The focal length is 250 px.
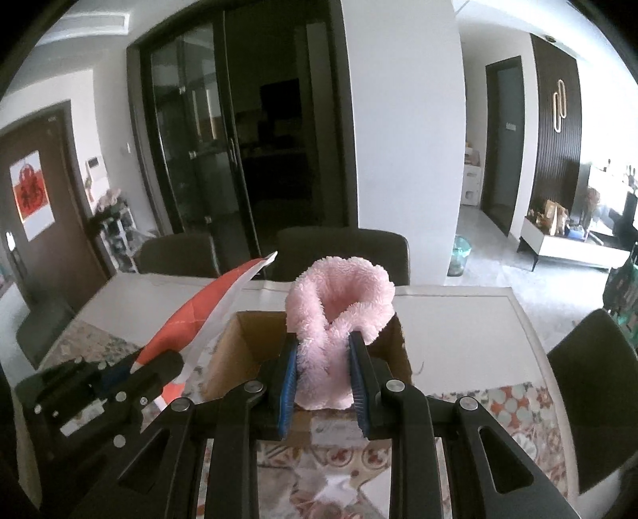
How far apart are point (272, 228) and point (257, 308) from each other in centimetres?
121.4

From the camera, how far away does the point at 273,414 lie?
70 mm

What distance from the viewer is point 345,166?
1213 mm

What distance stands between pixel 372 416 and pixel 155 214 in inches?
83.03

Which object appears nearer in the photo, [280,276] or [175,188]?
[280,276]

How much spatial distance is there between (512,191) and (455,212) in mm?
1727

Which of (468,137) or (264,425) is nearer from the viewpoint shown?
(264,425)

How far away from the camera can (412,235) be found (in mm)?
1380

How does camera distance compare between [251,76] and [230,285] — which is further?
[251,76]

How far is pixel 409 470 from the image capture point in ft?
0.140

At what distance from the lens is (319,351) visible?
10.7 cm

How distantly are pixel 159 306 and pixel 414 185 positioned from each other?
1285mm

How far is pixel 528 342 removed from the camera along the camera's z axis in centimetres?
38.4

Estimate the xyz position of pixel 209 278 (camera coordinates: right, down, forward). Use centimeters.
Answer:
(-36.5, 1.1, 73.3)

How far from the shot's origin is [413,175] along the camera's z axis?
1.174 metres

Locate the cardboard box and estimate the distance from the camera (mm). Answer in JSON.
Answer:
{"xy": [255, 347], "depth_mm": 380}

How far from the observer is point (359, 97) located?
0.979 m

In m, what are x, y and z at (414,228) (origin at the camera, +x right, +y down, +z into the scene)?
(0.537, -0.267, 1.353)
